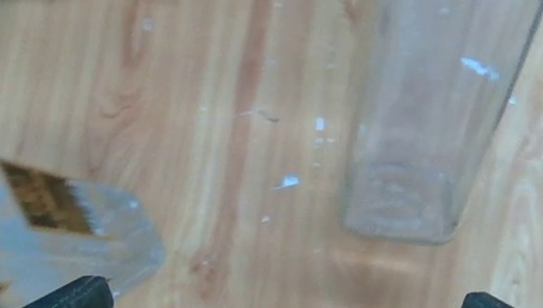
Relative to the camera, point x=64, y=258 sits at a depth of 31.5 centimeters.
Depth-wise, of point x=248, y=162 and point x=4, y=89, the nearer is point x=248, y=162.
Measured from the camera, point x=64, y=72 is 46.8 centimeters away.
